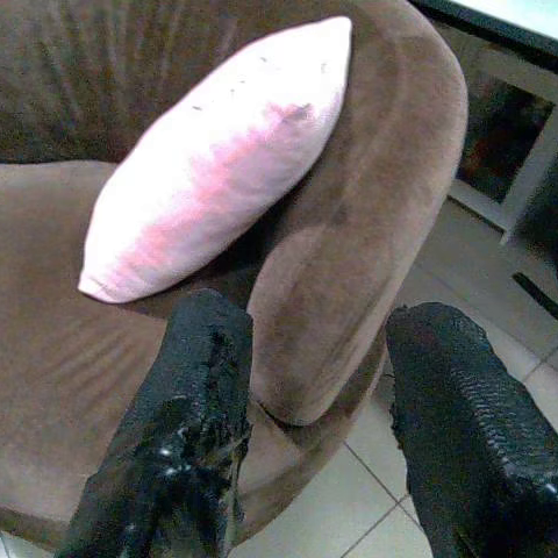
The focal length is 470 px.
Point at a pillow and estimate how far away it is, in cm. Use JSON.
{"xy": [217, 159], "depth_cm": 42.3}
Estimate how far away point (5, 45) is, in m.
0.72
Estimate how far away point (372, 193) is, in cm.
42.3
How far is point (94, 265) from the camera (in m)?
0.56
